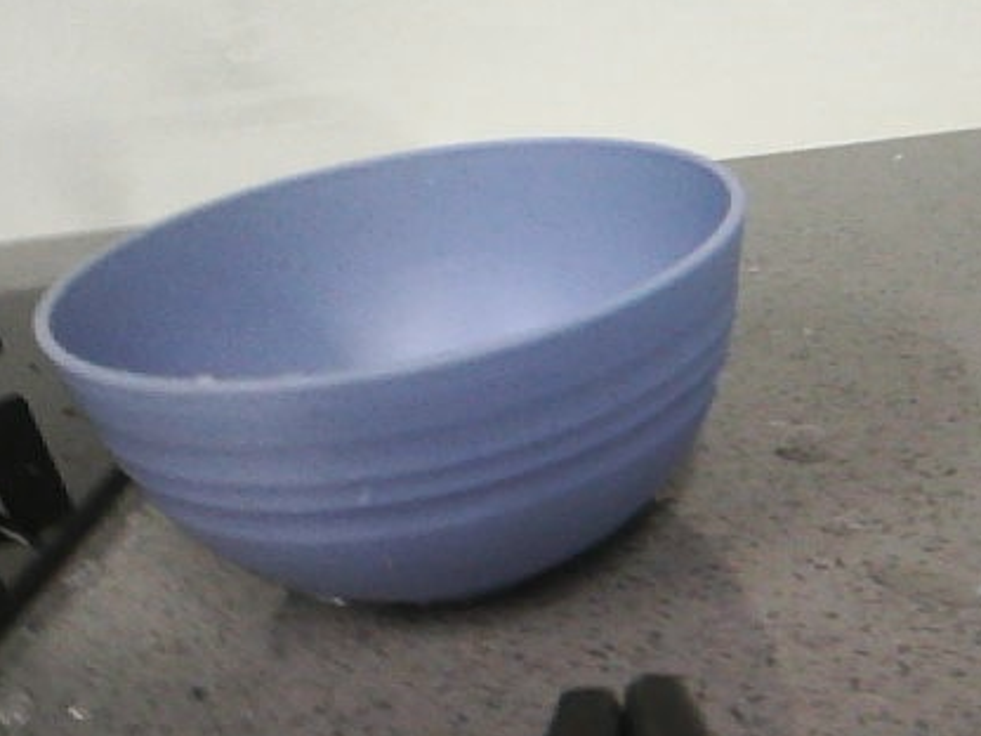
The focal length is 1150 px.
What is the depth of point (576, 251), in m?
0.30
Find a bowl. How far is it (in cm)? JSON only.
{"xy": [399, 378], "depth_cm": 18.3}
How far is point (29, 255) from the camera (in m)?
0.55
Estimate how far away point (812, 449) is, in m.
0.29
